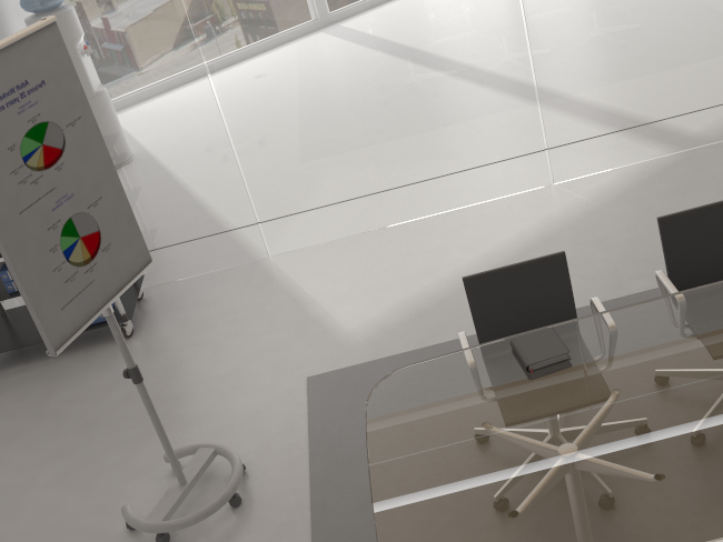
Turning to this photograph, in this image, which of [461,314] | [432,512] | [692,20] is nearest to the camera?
[432,512]

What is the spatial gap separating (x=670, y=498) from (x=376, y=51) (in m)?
3.76

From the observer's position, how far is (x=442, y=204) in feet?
20.7

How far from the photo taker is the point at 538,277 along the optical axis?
389 centimetres

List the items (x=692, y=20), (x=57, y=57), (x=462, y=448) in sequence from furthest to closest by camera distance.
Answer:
(x=692, y=20)
(x=57, y=57)
(x=462, y=448)

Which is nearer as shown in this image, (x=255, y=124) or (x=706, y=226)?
(x=706, y=226)

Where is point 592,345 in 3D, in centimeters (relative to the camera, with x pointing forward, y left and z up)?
(340, -80, -26)

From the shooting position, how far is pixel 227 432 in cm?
480

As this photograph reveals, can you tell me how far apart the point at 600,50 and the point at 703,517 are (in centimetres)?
390

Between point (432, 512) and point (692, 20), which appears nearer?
point (432, 512)

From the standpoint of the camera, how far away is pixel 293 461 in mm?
4467

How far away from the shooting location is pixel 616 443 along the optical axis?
2930mm

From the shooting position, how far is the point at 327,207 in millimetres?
6256

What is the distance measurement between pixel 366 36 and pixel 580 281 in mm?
1917

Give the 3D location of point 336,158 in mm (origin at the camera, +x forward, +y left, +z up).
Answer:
(6111, 152, 697)

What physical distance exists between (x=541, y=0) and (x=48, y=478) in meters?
3.75

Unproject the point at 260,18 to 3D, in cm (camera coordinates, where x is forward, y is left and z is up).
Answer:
(570, 57, 145)

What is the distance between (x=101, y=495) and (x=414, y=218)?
2.68 metres

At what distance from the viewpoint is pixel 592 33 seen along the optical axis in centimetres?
585

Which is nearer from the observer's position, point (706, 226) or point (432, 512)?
point (432, 512)

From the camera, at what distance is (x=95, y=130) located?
153 inches

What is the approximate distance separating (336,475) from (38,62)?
206 centimetres

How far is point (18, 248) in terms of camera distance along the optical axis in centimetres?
352
